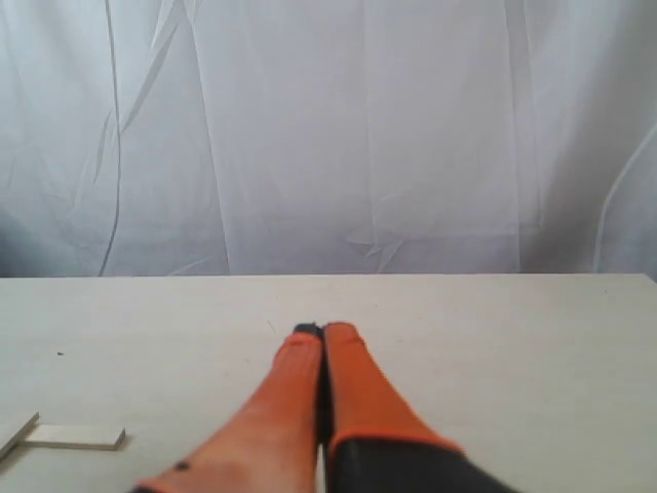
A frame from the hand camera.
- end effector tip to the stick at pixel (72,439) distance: 16.2 in
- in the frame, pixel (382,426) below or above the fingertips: below
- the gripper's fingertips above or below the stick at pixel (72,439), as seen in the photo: above
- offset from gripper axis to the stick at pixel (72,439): left: 8.4 in, down: 9.9 in
